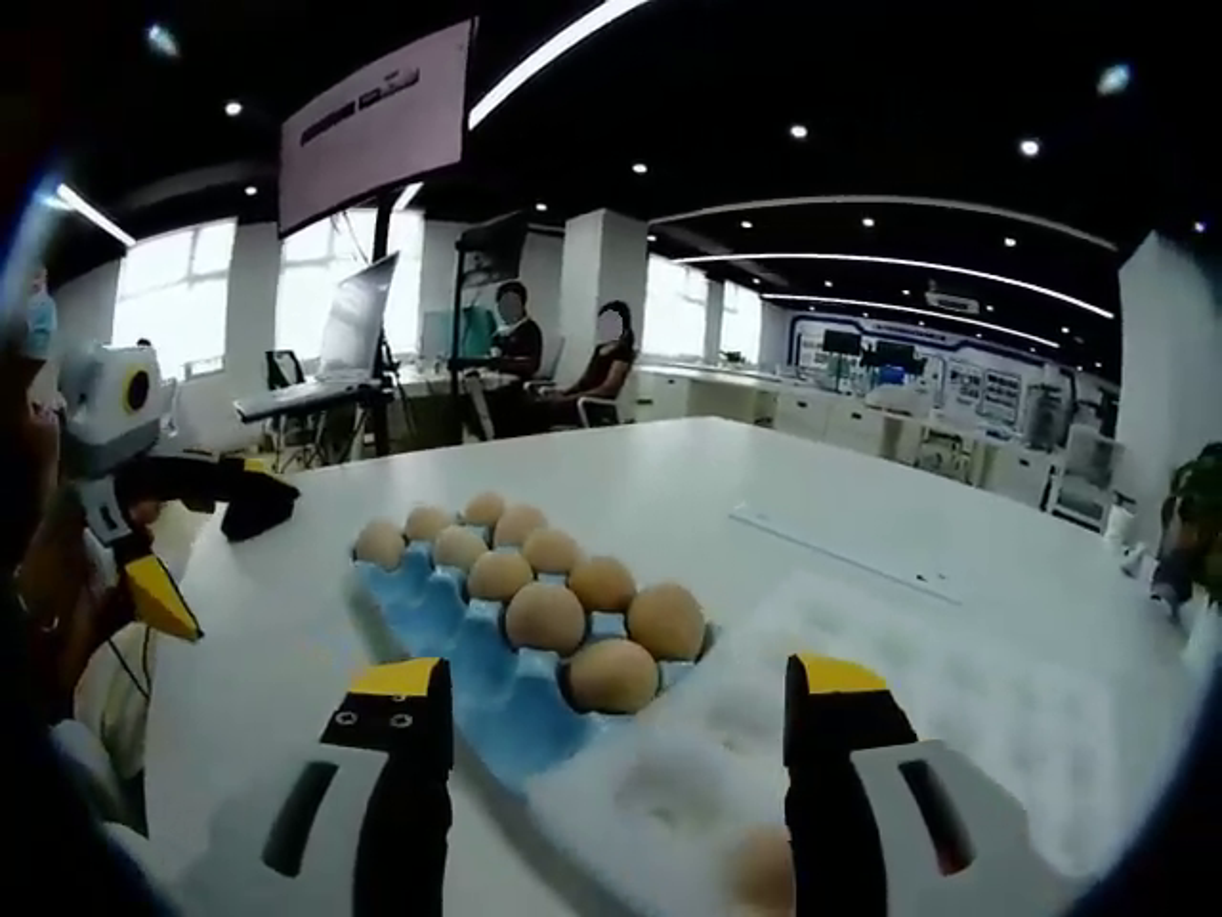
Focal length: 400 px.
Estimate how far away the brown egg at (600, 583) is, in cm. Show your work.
Physical span ≈ 3.8 cm
Opposite edges: (568, 582), (632, 585)
Span in pixels = sqrt((632 - 568)^2 + (585 - 582)^2) = 64 px
Depth = focal length * physical span / span in pixels = 400 * 3.8 / 64 = 23.8 cm
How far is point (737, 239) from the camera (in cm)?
492.7
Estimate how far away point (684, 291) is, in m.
5.835
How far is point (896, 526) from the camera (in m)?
0.442
